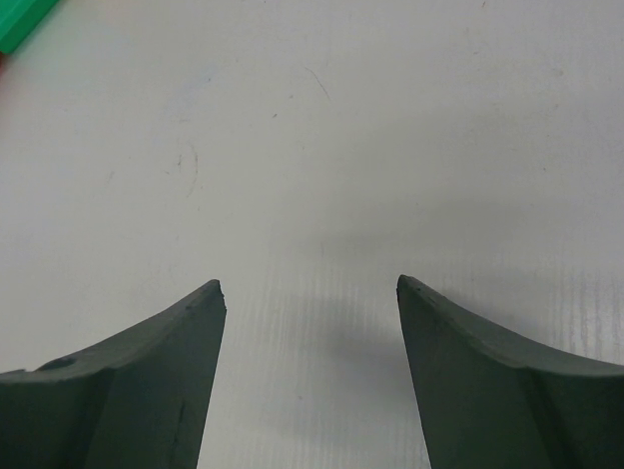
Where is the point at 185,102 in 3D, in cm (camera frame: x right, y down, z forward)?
(-10.0, -10.4, 30.8)

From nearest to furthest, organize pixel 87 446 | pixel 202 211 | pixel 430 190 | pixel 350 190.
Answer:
pixel 87 446, pixel 430 190, pixel 350 190, pixel 202 211

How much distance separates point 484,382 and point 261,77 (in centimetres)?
25.7

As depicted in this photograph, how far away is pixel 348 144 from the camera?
0.234 meters

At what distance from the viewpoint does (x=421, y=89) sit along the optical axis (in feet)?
0.725

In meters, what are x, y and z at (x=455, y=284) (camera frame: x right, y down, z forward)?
(0.070, 0.024, 0.189)

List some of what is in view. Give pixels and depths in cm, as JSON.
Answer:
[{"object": "counter", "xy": [413, 105], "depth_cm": 22.1}]

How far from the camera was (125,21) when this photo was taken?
373 mm

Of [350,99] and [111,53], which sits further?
[111,53]

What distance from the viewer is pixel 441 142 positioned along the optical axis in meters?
0.209

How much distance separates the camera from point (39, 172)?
381 mm

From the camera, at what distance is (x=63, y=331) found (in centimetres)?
31.2

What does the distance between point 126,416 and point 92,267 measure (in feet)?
0.919

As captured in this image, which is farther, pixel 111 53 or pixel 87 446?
pixel 111 53

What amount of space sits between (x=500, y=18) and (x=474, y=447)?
0.218 m

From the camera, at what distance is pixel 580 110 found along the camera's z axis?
0.182 meters

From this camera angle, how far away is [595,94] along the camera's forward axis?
181 mm

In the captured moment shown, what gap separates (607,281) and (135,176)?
1.036 feet
